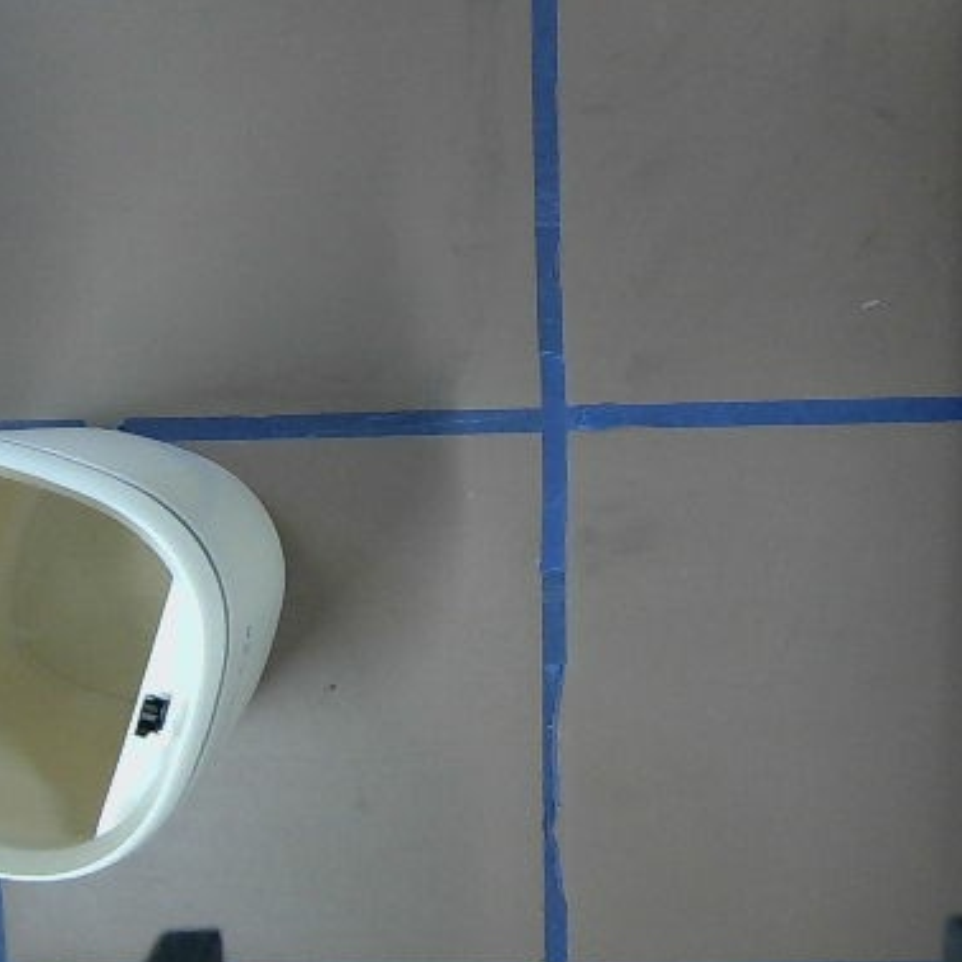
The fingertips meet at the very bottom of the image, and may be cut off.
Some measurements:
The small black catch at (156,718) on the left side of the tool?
Yes
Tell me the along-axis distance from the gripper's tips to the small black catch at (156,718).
7.6 inches
